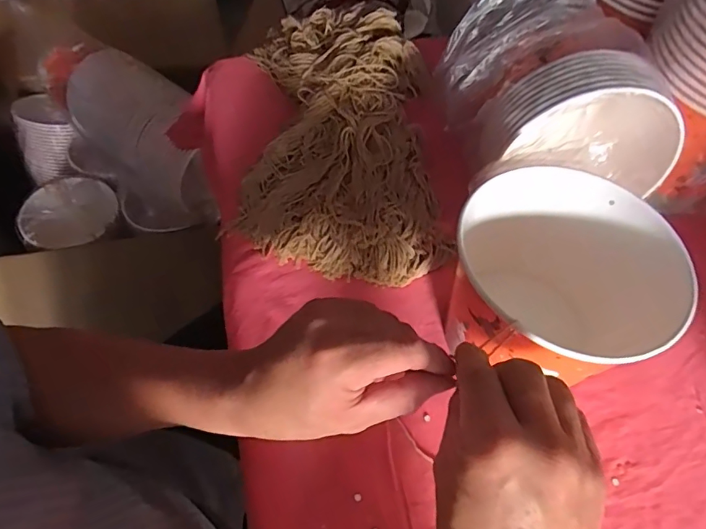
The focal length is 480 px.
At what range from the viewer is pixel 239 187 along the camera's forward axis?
528mm

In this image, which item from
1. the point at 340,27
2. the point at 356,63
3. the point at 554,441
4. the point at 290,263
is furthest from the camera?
the point at 340,27

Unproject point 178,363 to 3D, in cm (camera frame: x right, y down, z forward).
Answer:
(-12.8, 7.3, 35.0)

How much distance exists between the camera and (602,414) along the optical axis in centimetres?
41.1

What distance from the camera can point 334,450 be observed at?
373 mm

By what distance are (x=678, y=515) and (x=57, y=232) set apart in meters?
0.96

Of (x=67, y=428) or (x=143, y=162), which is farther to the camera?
(x=143, y=162)

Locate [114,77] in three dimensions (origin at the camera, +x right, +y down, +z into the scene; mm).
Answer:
(-423, -330, 878)

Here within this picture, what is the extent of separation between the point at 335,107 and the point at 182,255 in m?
0.42

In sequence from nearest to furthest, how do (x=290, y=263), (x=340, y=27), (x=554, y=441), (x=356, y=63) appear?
(x=554, y=441) → (x=290, y=263) → (x=356, y=63) → (x=340, y=27)

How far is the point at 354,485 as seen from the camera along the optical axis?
0.36m

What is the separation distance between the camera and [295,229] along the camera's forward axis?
0.48m

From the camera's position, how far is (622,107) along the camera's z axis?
54.3cm

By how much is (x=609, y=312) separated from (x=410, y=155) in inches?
10.06

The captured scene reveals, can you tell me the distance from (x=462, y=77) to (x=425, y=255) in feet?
0.65

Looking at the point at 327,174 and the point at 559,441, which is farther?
the point at 327,174

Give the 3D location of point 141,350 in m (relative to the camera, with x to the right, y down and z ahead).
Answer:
(-0.164, 0.067, 0.372)

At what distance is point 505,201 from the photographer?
393 millimetres

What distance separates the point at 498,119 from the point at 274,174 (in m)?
0.23

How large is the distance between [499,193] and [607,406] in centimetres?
21.3

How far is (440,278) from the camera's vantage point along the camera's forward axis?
485 millimetres

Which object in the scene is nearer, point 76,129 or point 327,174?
point 327,174

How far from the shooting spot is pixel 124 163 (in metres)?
0.90
